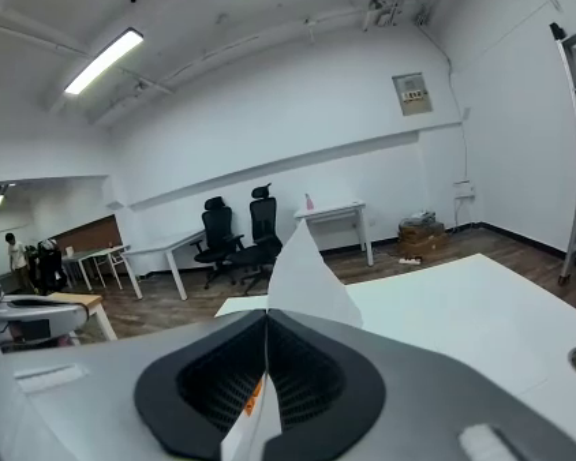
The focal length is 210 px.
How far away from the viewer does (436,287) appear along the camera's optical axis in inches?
17.88

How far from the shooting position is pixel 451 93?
1743mm

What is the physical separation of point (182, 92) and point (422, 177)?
3238mm

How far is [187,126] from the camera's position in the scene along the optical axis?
7.763 ft

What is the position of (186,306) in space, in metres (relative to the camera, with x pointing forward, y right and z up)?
(2.066, -1.101, -0.850)

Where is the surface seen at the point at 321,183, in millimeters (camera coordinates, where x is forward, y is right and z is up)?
(2359, 394, 546)

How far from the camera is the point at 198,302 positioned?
2118mm

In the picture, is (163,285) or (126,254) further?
(163,285)

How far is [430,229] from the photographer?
2.017m

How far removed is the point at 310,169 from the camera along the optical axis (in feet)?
7.677

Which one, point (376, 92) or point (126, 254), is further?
point (126, 254)

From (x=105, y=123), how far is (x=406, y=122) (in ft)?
14.055

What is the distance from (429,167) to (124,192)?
4408 mm

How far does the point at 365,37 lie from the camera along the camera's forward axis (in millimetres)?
1748

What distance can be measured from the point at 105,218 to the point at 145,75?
2.740 m

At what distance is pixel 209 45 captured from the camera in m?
1.731

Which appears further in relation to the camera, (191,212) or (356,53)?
(191,212)

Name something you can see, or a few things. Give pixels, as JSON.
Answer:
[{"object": "tissue", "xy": [306, 268]}]
